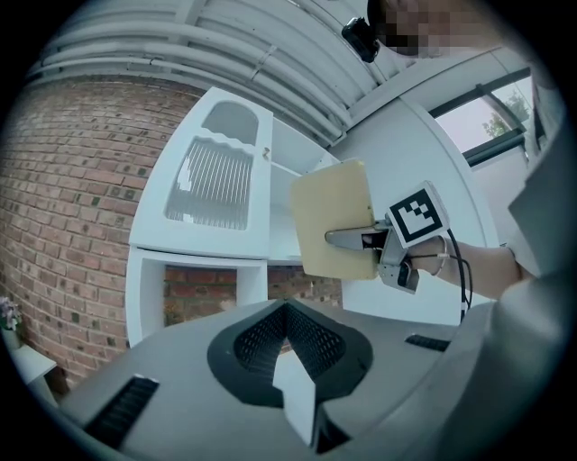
Q1. distance point (330,268) and point (201,179)
[mm] Number only.
A1. 357

Q2. Does point (201,179) lie beyond 400 mm of the camera? Write 1 for yes and 0 for no.
A2. 0

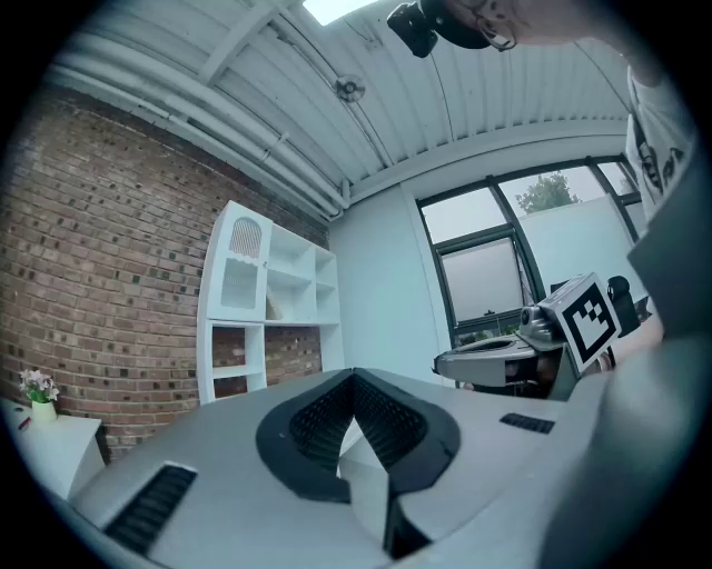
Q3. distance point (493,309) and point (461,180)
[mm] Number only.
A3. 1514

Q4. Does point (493,309) lie beyond 600 mm of the camera? Write 1 for yes and 0 for no.
A4. 1

